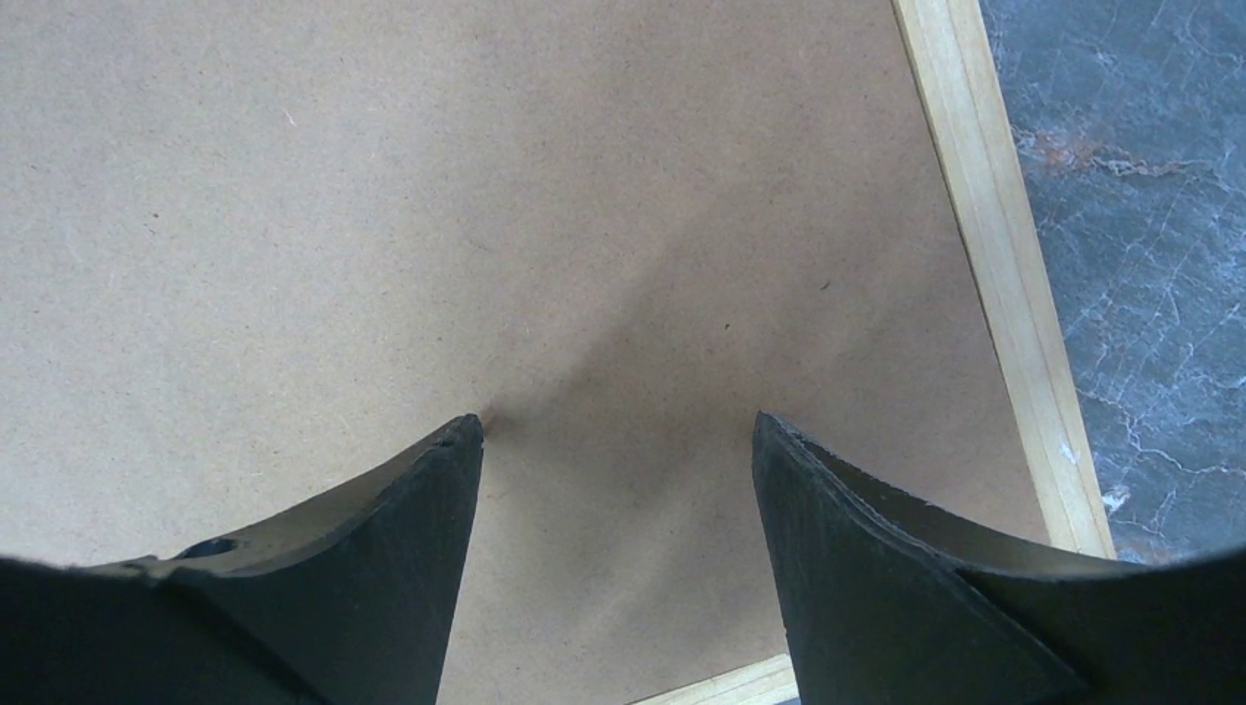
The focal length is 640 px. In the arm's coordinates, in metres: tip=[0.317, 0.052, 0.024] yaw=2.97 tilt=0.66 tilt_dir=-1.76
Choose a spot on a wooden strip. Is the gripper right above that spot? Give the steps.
Wooden strip: at (1005, 231)
Spot straight below the gripper: (614, 411)
Offset right in the picture ≈ 0.095 m
Offset up in the picture ≈ 0.045 m
Picture right, in the arm's axes = (cos(yaw), sin(yaw)) = (cos(2.97), sin(2.97)) = (-0.985, 0.171)
Picture up, in the arm's axes = (-sin(yaw), cos(yaw)) = (-0.171, -0.985)
Move = offset right × picture right + offset up × picture up = 0.095 × (-0.985, 0.171) + 0.045 × (-0.171, -0.985) = (-0.101, -0.028) m
New position = tip + move = (0.317, 0.052) + (-0.101, -0.028) = (0.216, 0.024) m
Distance to move = √((-0.101)² + (-0.028)²) = 0.105 m
Lined up (within 0.02 m)? 0.105 ≥ 0.02, so no
